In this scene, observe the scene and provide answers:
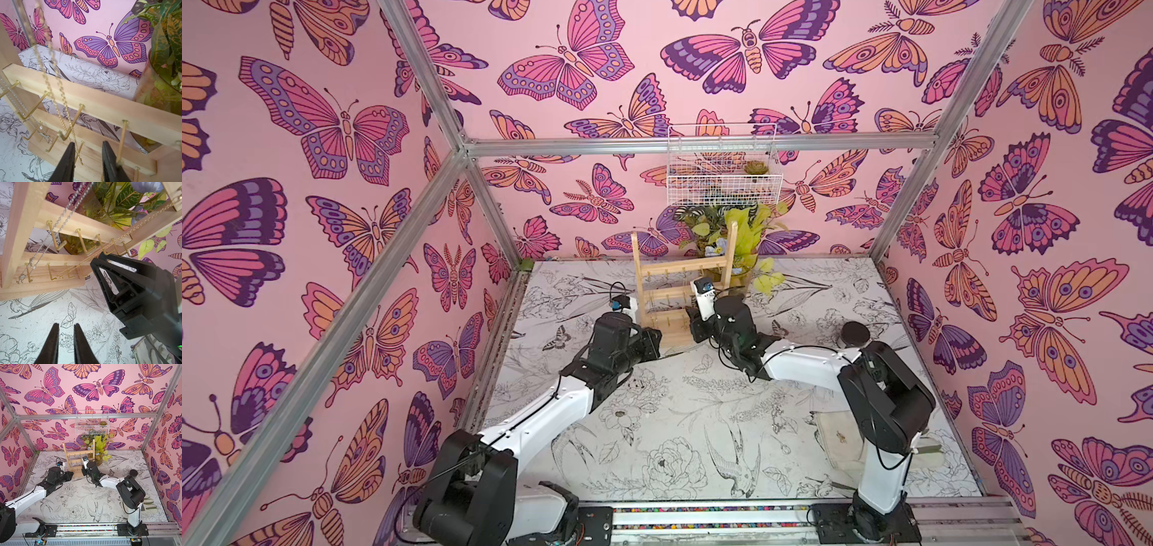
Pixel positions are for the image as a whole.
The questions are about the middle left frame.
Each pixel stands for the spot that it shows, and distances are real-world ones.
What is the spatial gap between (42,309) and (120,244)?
8.50 inches

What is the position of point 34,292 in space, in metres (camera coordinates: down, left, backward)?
(0.041, 0.126, -0.207)

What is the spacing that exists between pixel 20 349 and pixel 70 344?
0.377 feet

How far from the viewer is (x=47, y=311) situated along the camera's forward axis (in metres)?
0.227

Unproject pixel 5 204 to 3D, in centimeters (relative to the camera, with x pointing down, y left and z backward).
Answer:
(-17.6, 23.1, -22.8)

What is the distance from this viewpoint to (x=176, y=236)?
2.217ft

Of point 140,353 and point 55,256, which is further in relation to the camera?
point 140,353

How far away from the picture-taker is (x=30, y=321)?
0.638 feet

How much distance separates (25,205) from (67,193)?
0.411 meters

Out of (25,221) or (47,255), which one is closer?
(25,221)

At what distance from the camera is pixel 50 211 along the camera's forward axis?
0.292 ft

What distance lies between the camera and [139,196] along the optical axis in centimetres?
23.3

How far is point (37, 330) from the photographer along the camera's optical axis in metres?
0.200

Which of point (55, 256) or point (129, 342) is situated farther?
point (129, 342)

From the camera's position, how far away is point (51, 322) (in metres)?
0.226

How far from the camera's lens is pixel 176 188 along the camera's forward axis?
0.432 feet

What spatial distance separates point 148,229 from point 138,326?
0.517ft
